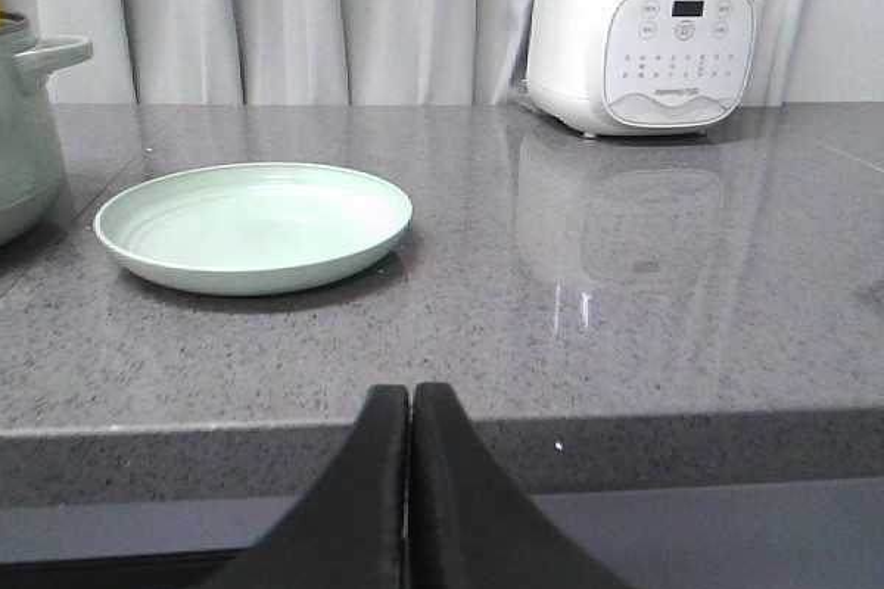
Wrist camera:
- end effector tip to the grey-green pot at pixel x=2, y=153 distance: 39.8 cm
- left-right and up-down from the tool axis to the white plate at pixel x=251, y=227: left by 10.4 cm and down by 8.9 cm
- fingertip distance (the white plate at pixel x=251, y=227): 39.2 cm
